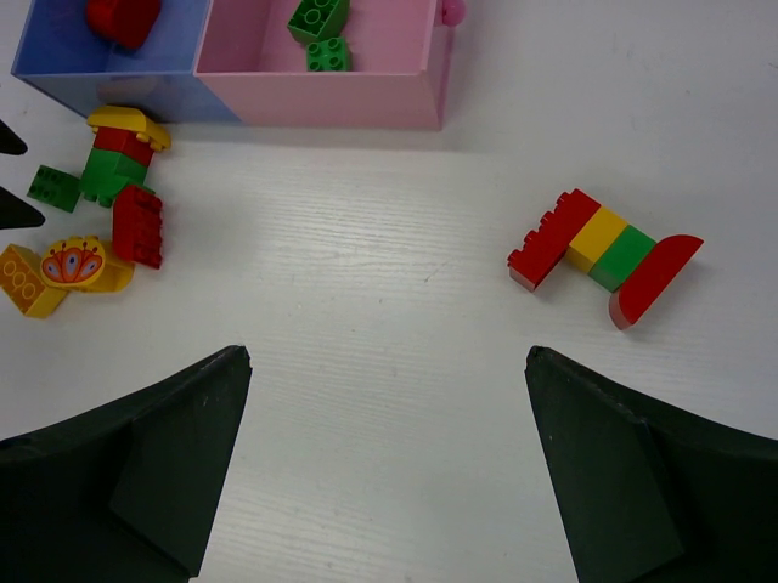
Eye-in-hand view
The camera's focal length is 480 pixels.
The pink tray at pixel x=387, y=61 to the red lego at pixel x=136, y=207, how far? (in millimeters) 228 millimetres.
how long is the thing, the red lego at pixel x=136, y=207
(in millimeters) 60 millimetres.
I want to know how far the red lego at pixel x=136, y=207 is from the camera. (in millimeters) 376 millimetres.
